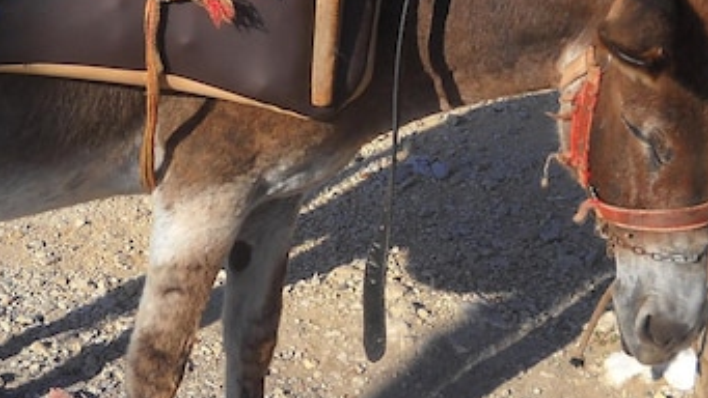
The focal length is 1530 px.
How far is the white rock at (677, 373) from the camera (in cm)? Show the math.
Endpoints: (686, 349), (685, 393)
Real size ≈ 11.6 cm
Size in the image = √((686 - 685)² + (393 - 349)²) = 44 px
Depth = focal length × real size / size in the image = 1530 × 11.6 / 44 = 403.4 cm
